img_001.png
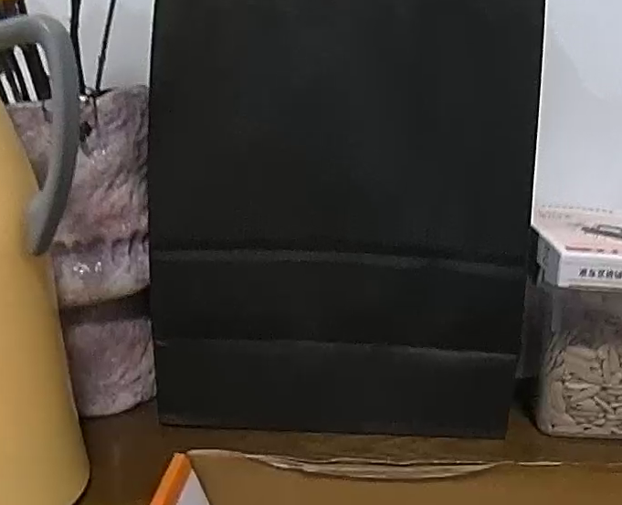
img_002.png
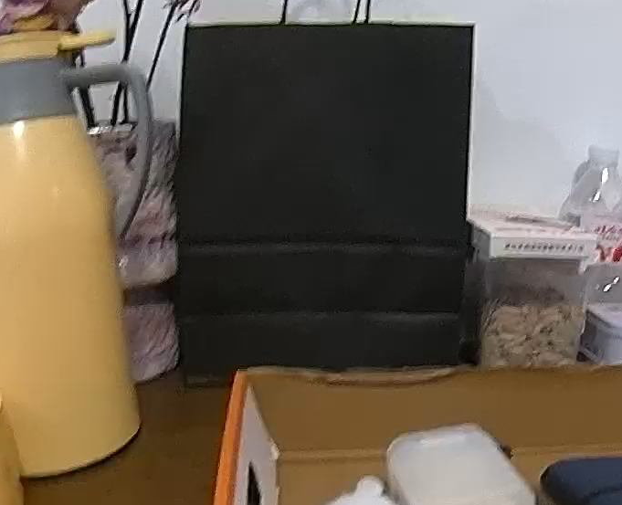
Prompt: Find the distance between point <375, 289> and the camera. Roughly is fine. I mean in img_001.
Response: It's about 18 inches away.

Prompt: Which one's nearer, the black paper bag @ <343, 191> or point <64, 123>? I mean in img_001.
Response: Closer: point <64, 123>

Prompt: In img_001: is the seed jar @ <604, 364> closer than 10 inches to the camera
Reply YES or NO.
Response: NO.

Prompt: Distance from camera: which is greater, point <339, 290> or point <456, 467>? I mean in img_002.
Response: Point <339, 290> lies farther out.

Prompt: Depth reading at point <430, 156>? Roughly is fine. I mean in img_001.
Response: 17 inches from the camera.

